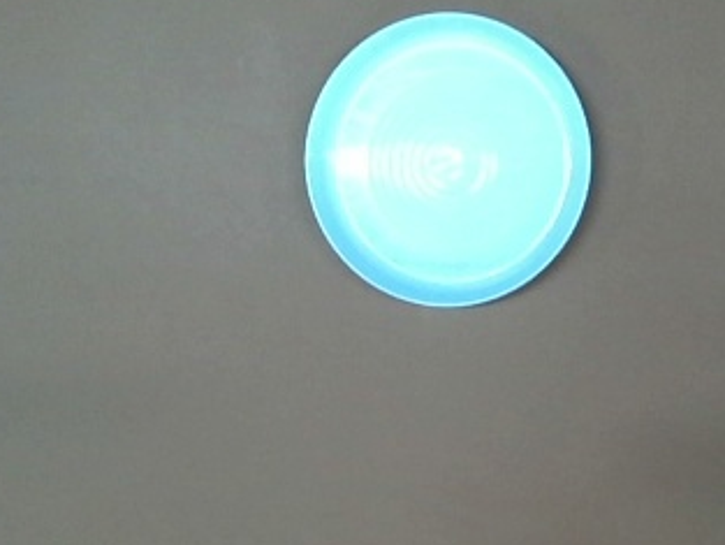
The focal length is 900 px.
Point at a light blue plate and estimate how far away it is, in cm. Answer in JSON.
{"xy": [450, 140], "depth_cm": 58.4}
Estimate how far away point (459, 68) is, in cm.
57.7
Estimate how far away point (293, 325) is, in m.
0.618
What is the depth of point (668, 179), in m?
0.578
